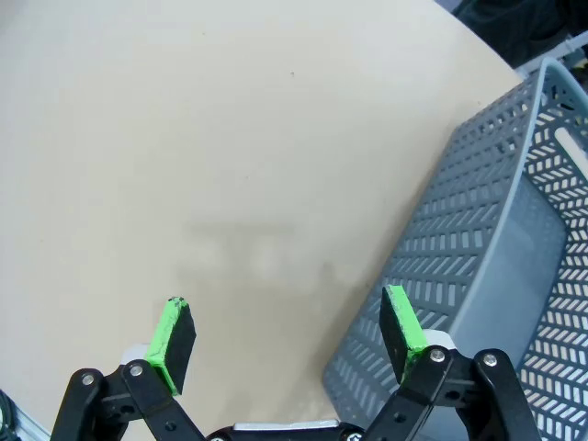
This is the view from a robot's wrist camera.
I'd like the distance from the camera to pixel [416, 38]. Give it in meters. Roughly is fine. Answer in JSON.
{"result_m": 0.31}
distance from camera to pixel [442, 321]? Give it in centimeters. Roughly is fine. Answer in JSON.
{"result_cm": 14}
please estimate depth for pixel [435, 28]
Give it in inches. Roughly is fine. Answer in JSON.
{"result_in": 12}
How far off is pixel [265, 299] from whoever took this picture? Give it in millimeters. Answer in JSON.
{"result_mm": 247}
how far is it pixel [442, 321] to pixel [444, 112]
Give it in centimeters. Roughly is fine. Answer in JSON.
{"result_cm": 24}
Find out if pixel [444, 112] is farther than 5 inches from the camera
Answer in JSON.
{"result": true}
